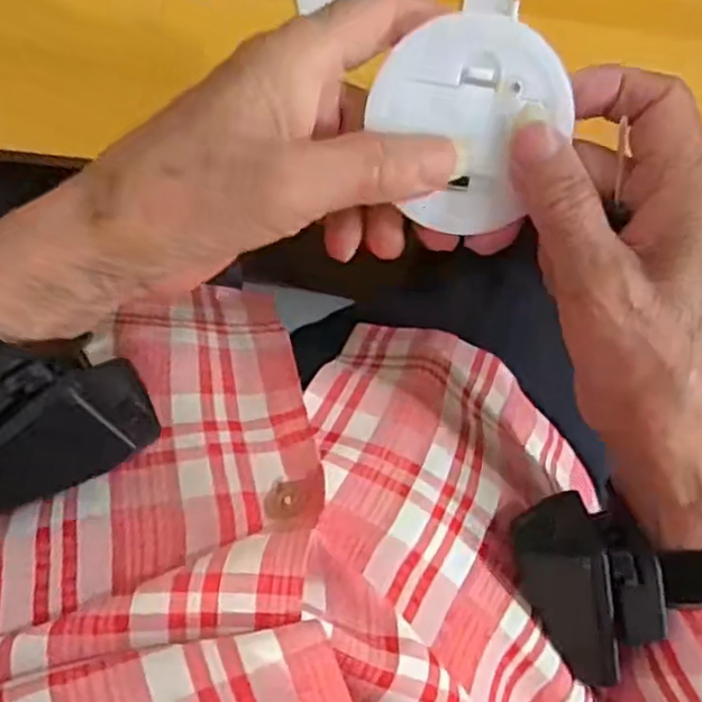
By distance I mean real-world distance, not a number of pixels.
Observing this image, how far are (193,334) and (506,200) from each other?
13.2 centimetres

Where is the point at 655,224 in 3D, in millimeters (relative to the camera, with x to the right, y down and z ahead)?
(94, -39, 222)

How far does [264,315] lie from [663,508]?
181mm

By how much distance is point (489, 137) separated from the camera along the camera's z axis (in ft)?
0.773

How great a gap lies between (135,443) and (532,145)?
15.2 centimetres

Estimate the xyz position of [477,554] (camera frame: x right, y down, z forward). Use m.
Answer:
(0.043, 0.069, 0.247)

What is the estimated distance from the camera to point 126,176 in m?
0.202

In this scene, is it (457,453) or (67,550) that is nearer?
(67,550)

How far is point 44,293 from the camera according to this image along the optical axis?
0.213 meters

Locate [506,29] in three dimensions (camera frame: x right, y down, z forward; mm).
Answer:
(49, -101, 231)

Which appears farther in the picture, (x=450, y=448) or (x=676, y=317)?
(x=450, y=448)

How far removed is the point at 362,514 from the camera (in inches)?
9.15

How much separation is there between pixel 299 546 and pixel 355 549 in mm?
34

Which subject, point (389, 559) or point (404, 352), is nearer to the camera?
point (389, 559)

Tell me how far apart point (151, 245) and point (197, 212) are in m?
0.017

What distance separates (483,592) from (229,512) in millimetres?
89

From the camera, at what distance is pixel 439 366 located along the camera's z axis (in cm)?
31.3

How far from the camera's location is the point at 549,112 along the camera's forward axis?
234mm

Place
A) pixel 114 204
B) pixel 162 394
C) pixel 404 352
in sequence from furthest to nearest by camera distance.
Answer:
pixel 404 352 > pixel 162 394 > pixel 114 204

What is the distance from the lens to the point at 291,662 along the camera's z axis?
187mm

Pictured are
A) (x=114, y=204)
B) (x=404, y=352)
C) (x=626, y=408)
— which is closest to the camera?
(x=114, y=204)

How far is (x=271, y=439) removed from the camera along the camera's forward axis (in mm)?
245

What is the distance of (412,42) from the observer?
22.7 cm
